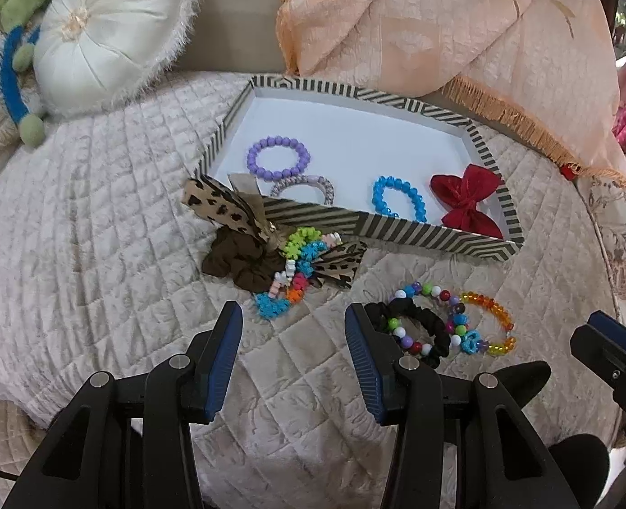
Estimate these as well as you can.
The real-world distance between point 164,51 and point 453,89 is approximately 478 mm.
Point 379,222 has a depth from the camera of 222 mm.
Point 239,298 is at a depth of 203 mm.
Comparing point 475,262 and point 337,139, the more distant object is point 337,139.
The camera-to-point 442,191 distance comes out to 276 mm.
